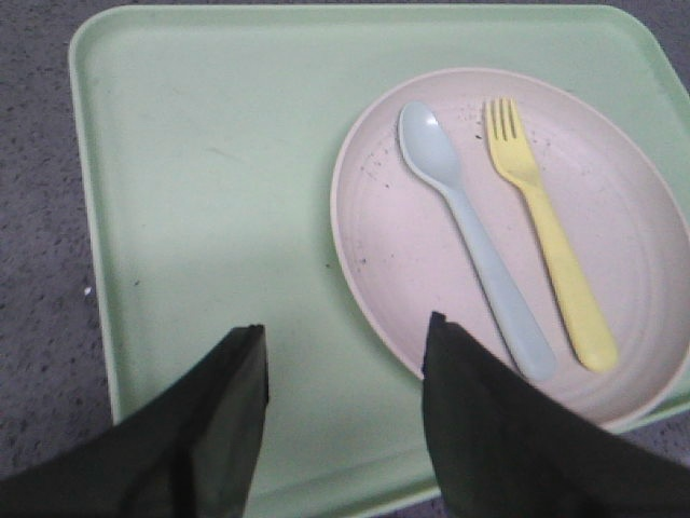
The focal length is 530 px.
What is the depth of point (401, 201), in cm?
27.8
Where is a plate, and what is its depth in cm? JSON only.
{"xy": [405, 264], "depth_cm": 26.4}
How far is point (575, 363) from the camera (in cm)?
26.4
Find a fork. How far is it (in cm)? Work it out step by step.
Position in the image: (593, 340)
Edge pixels: (491, 102), (603, 371)
Size in pixels = sqrt((603 - 491)**2 + (371 - 102)**2) = 291 px
Real size ~ 15.8 cm
Distance from the camera = focal length * real size / size in pixels = 530 * 15.8 / 291 = 28.8 cm
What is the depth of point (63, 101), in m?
0.258
